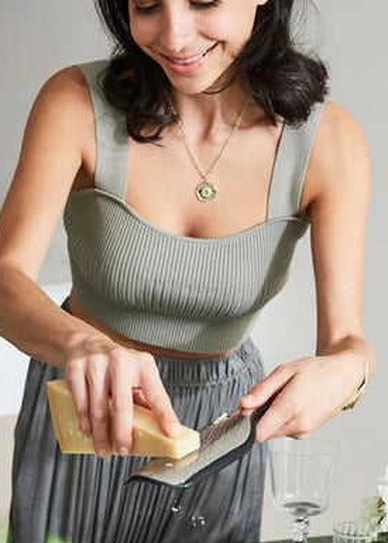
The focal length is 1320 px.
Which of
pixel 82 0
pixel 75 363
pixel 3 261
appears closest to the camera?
pixel 75 363

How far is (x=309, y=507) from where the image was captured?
175 cm

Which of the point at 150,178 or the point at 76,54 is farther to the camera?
the point at 76,54

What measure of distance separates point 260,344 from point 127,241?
5.70ft

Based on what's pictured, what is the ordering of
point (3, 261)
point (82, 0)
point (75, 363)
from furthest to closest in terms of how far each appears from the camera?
point (82, 0) > point (3, 261) > point (75, 363)

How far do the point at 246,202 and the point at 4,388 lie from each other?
1.37m

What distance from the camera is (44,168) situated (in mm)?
2003

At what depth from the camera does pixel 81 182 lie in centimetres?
214

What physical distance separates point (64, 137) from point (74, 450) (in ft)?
1.96

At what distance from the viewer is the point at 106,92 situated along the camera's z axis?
2.10m

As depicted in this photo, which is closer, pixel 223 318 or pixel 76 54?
pixel 223 318

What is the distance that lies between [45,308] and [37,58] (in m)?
2.85

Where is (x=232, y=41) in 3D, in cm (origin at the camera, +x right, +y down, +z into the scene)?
(5, -33, 191)

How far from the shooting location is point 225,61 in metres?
1.95

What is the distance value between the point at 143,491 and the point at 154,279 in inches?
13.2

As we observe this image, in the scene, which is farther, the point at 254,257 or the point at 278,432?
the point at 254,257

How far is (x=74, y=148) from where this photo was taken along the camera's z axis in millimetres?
2053

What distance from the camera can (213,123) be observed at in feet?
7.12

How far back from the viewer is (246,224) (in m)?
2.15

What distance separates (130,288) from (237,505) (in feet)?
1.28

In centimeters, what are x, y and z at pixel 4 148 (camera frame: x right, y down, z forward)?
(-66, -43, 468)

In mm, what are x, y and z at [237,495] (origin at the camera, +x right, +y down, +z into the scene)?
(70, 360, 2111)

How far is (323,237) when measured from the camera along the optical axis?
211 centimetres
